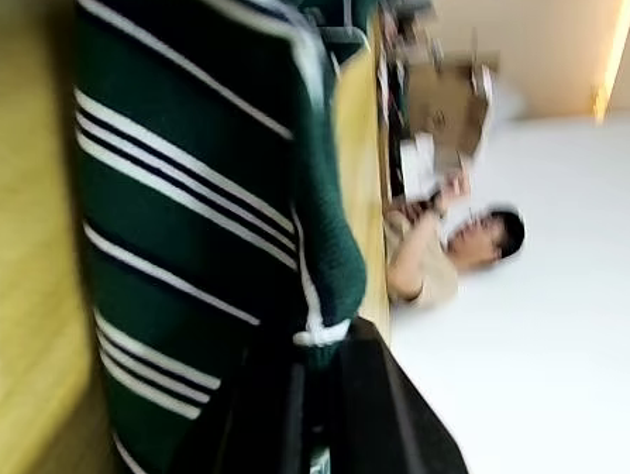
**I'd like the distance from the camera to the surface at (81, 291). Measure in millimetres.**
91 mm.

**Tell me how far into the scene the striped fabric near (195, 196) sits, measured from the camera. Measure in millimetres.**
87 mm.

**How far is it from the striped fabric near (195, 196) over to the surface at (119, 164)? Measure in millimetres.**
15 mm.

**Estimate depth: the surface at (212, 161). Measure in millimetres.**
86 mm.

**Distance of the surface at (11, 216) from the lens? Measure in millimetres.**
82 mm.

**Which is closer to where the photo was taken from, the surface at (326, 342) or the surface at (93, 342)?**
The surface at (326, 342).

